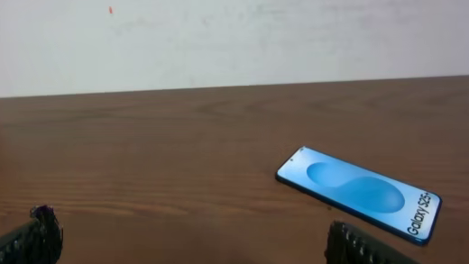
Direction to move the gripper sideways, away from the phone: left.
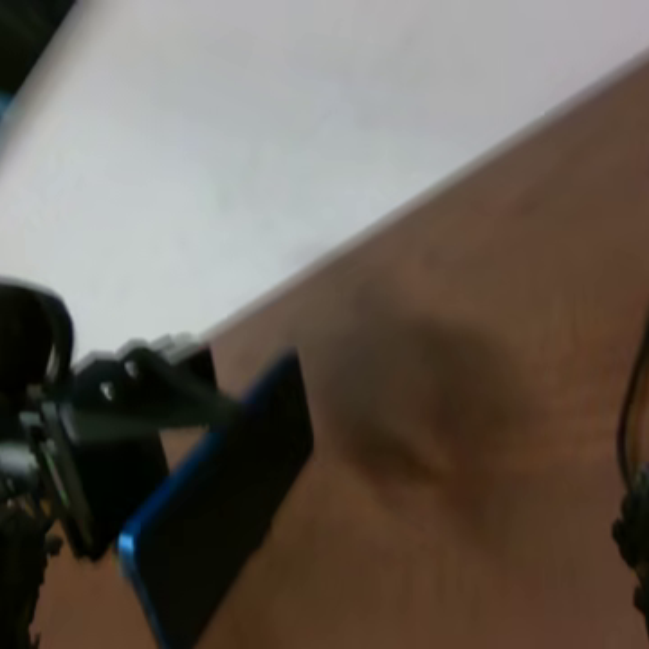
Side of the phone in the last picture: left.
